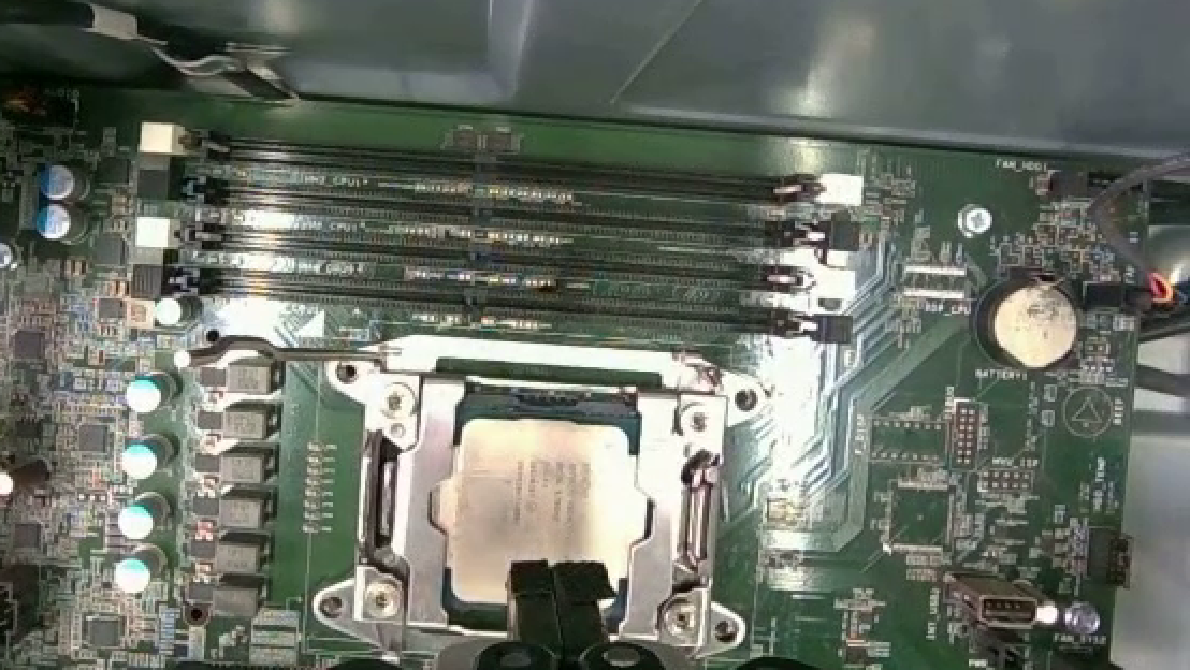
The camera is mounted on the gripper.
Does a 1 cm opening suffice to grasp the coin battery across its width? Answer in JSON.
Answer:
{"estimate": false}
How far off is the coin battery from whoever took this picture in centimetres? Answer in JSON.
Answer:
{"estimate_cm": 19.8}
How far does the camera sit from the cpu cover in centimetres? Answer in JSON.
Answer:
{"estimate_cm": 19.5}
